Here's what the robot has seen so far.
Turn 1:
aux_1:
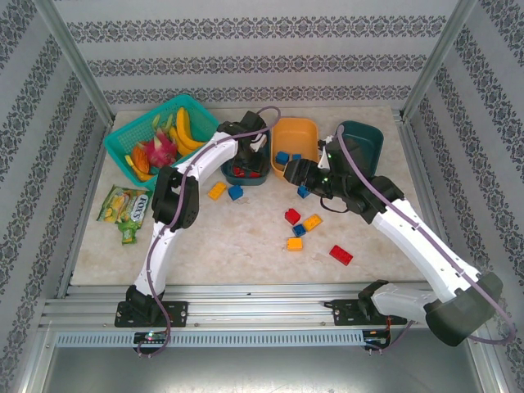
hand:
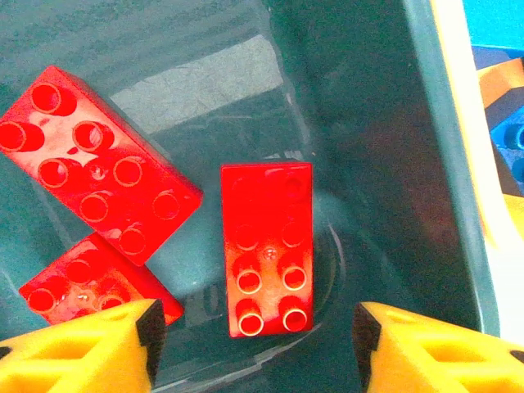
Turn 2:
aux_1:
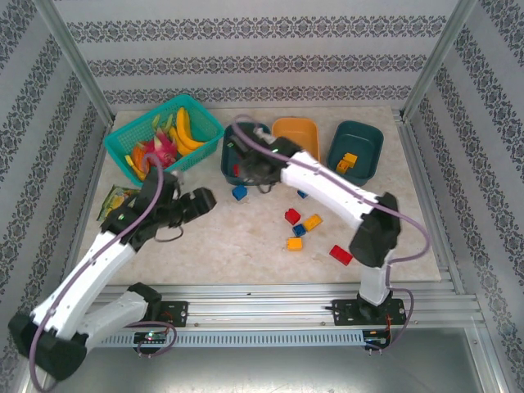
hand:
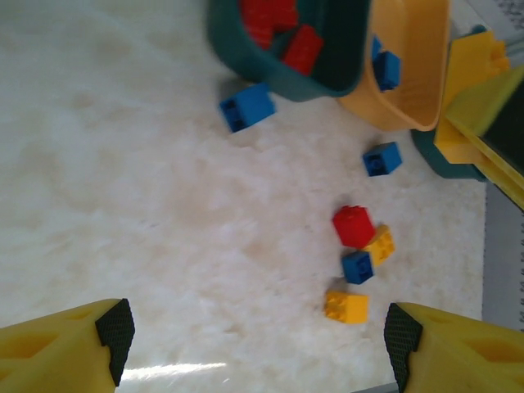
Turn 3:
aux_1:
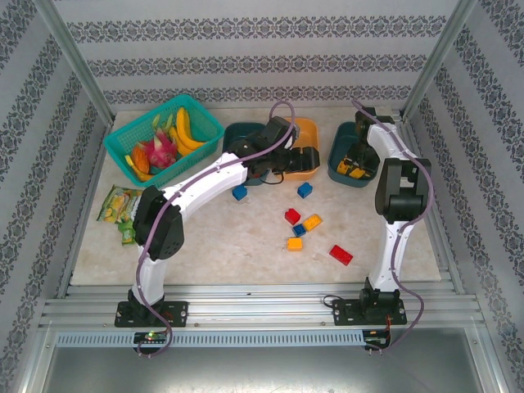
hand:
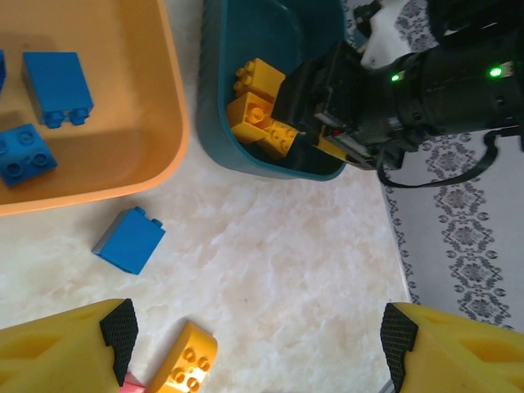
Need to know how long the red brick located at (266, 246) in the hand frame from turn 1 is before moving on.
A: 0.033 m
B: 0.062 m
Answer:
B
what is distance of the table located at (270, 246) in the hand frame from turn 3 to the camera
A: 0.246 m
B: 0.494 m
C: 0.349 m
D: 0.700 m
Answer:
C
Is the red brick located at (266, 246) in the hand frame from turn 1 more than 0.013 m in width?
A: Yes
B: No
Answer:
A
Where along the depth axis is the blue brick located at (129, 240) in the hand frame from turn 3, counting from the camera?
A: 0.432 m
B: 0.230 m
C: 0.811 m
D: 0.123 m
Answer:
B
